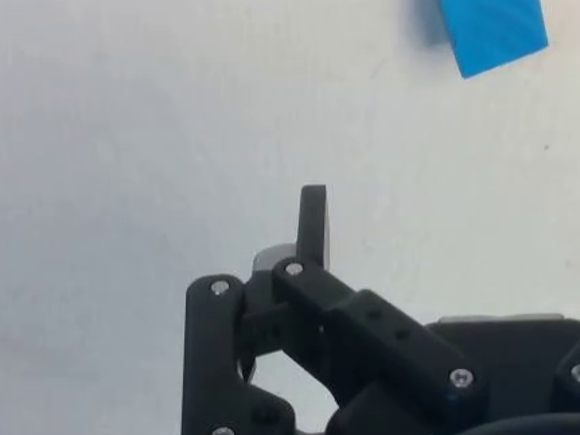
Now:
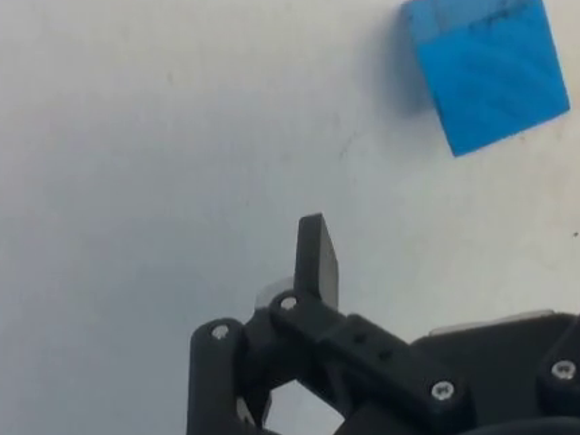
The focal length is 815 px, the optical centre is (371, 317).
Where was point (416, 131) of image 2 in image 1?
[430, 57]
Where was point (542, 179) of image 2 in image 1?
[524, 100]
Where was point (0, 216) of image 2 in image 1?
[105, 112]
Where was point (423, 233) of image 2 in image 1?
[430, 140]
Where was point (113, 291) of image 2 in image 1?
[186, 177]
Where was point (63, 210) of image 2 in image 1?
[155, 109]
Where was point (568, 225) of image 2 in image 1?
[541, 137]
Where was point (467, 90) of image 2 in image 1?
[475, 26]
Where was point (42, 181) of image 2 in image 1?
[141, 85]
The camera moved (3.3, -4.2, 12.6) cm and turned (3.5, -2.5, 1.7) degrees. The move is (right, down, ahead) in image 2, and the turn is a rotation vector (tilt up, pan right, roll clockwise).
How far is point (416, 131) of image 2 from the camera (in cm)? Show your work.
Same point in image 1: (430, 57)
Lens distortion: small
Without the rotation = (430, 57) rotated by (-3.5, 2.5, -1.7) degrees = (458, 108)
Shift in x = 458 - 416 = 42 px
Pixels from centre = 458 - 371 = 87 px
Depth = (focal length * move right - pixels from centre * move ahead) / shift = (815 * 3.3 - 87 * 12.6) / 42 = (2689.5 - 1096.2) / 42 = 1593.3 / 42 = 37.9 cm
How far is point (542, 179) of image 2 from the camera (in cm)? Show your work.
Same point in image 1: (524, 100)
Lens distortion: small
Without the rotation = (524, 100) rotated by (-3.5, 2.5, -1.7) degrees = (553, 146)
Shift in y = 146 - 179 = -33 px
Pixels from centre = 146 - 317 = -171 px
Depth = (focal length * move down - pixels from centre * move ahead) / shift = (815 * (-4.2) - (-171) * 12.6) / (-33) = (-3423 - (-2154.6)) / (-33) = -1268.4 / (-33) = 38.4 cm
